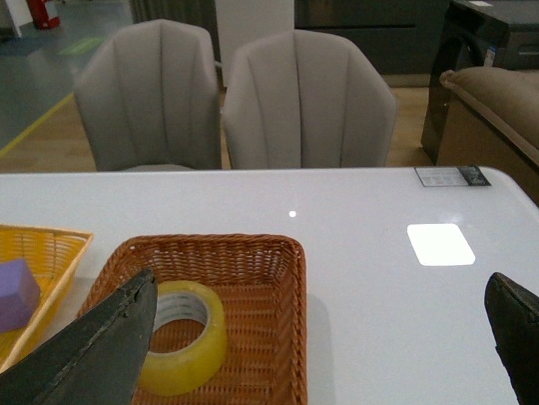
**Question:** Which of the brown basket @ column 256, row 273 or the tape @ column 176, row 373 is nearest the gripper's fingertips?
**Answer:** the tape

